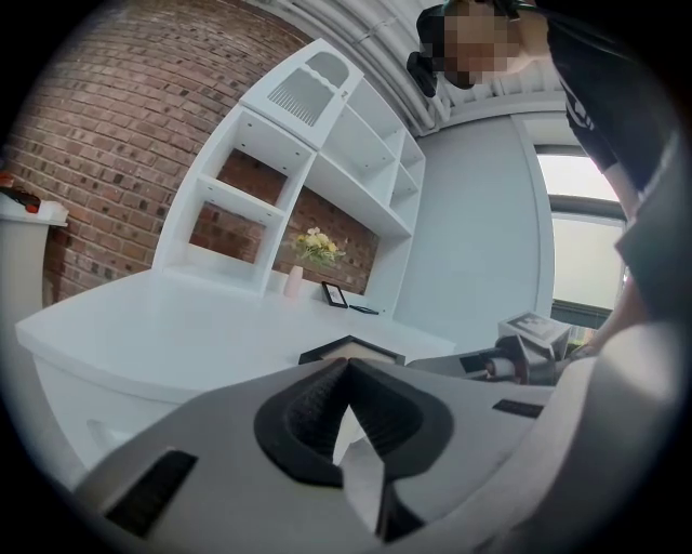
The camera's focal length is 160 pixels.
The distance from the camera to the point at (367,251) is 1124 mm.
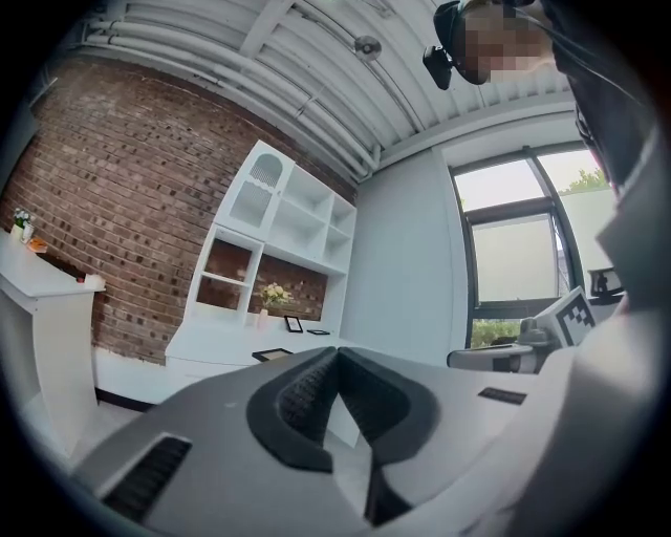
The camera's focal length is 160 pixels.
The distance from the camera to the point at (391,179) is 1635 mm.
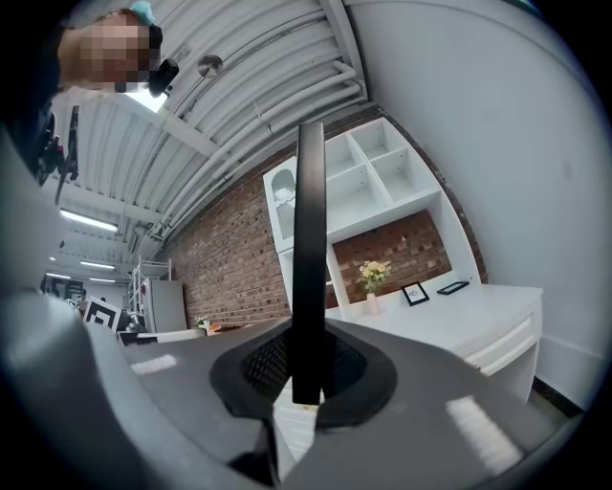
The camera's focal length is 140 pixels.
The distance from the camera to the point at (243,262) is 1374 mm.
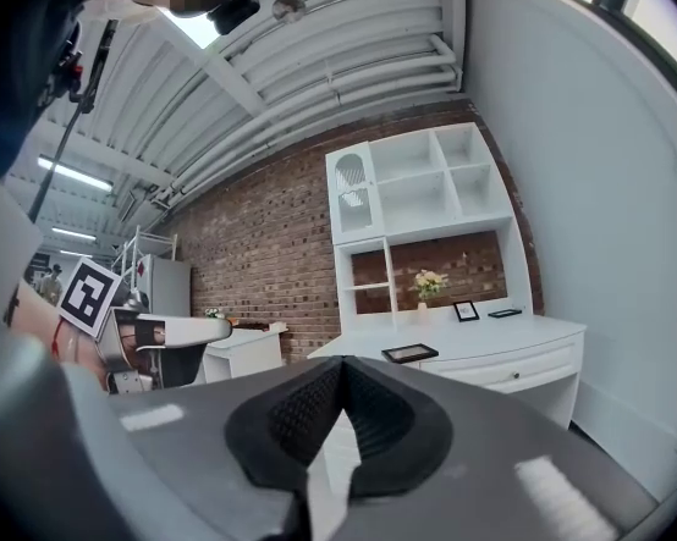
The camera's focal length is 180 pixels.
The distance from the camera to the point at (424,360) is 497 mm.
